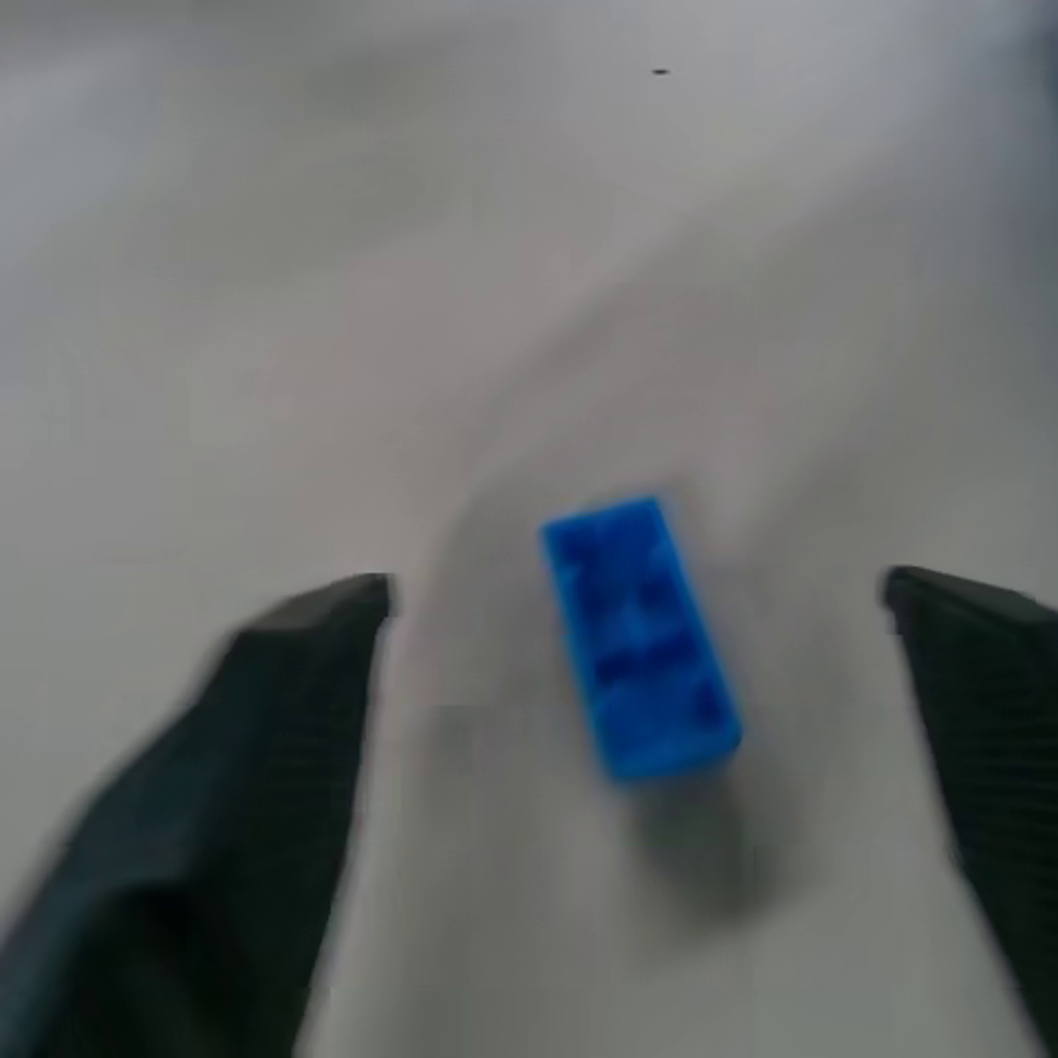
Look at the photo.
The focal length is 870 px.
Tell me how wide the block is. about 1.6 cm
